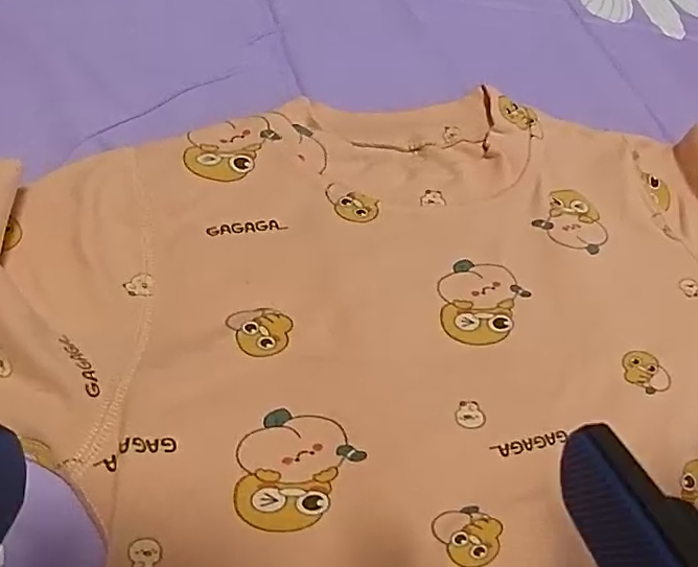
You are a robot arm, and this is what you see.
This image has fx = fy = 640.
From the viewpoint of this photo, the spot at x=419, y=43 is 39.8 cm away.
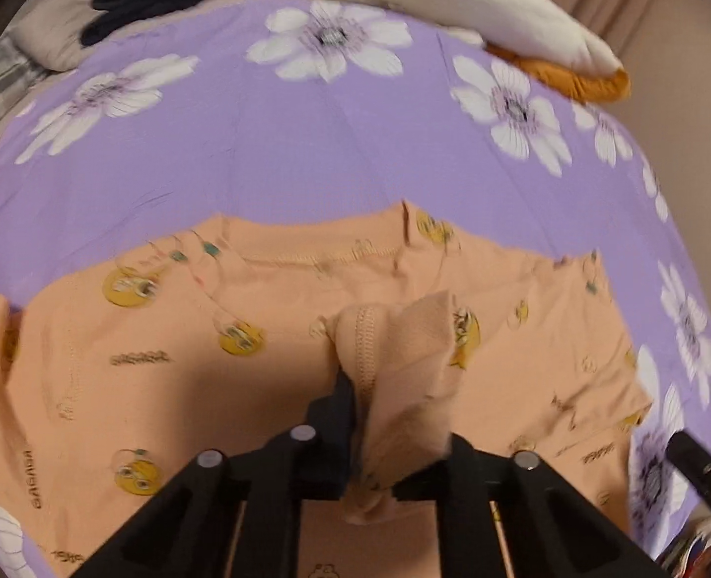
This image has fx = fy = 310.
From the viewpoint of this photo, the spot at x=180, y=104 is 22.6 cm away.
